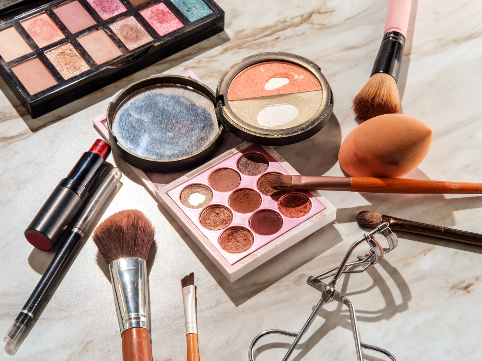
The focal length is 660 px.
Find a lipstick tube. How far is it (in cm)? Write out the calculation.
Pixel: (67, 199)
Edge pixels: (34, 246), (106, 142)
Size in pixels = sqrt((106 - 34)^2 + (246 - 142)^2) = 126 px
Real size: about 7.4 cm
Distance = focal length * real size / size in pixels = 660 * 7.4 / 126 = 38.8 cm
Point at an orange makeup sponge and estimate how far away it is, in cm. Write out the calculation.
Pixel: (385, 147)
Edge pixels: (339, 160), (431, 133)
Size in pixels = sqrt((431 - 339)^2 + (160 - 133)^2) = 96 px
Real size: about 5.6 cm
Distance = focal length * real size / size in pixels = 660 * 5.6 / 96 = 38.5 cm
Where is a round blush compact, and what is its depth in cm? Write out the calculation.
Pixel: (205, 116)
Edge pixels: (110, 135), (330, 91)
Size in pixels = sqrt((330 - 110)^2 + (135 - 91)^2) = 224 px
Real size: about 14.3 cm
Distance = focal length * real size / size in pixels = 660 * 14.3 / 224 = 42.1 cm
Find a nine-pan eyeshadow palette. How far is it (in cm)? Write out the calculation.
Pixel: (243, 208)
Edge pixels: (162, 199), (334, 218)
Size in pixels = sqrt((334 - 162)^2 + (218 - 199)^2) = 173 px
Real size: about 10.3 cm
Distance = focal length * real size / size in pixels = 660 * 10.3 / 173 = 39.3 cm
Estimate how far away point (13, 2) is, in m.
0.45
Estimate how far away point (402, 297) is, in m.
0.38
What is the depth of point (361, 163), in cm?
39.1
